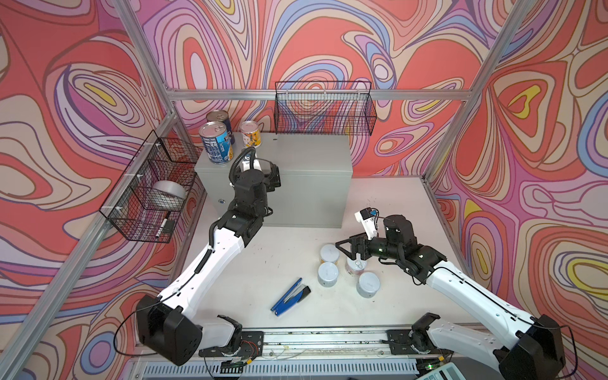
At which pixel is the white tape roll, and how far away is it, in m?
(167, 193), 0.729 m
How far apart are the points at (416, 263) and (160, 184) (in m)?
0.794
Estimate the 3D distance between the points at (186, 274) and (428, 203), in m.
1.098
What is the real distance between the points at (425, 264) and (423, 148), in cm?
81.3
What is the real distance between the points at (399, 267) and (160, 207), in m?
0.747
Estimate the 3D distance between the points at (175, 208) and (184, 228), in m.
0.345
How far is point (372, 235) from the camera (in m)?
0.692
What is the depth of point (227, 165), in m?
0.797
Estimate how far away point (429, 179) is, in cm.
128.4
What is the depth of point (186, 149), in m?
1.076
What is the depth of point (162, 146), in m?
0.857
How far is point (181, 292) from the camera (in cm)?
41.7
